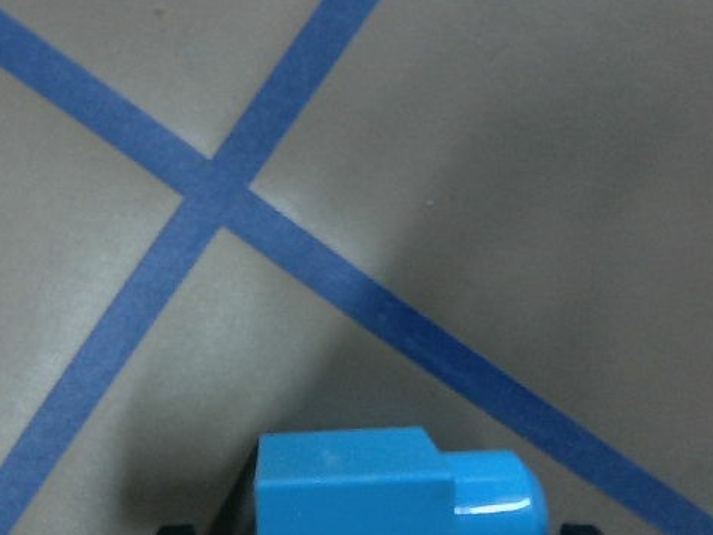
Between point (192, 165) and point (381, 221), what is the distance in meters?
0.044

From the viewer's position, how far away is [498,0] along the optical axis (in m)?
0.156

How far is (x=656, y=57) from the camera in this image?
16.0 centimetres

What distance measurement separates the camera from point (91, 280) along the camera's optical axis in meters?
0.151

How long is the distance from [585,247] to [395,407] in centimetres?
5.7

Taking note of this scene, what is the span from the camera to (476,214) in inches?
6.23

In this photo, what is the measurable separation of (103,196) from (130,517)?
73mm

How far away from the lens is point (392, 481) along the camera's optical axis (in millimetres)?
125

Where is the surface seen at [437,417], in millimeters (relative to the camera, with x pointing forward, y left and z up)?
(160, -19, -35)

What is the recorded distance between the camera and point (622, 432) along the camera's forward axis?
0.164m

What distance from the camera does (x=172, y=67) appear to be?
0.492ft

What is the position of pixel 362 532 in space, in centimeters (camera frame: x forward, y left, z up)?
(12.5, -0.1, -4.9)

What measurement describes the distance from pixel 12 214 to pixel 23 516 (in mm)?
68

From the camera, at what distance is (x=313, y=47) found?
0.153 meters

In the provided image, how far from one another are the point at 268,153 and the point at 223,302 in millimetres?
35

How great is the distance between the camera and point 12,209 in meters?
0.148

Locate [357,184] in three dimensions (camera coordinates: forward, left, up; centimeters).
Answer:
(15.5, 0.0, 1.8)

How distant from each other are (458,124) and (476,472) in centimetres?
7.6
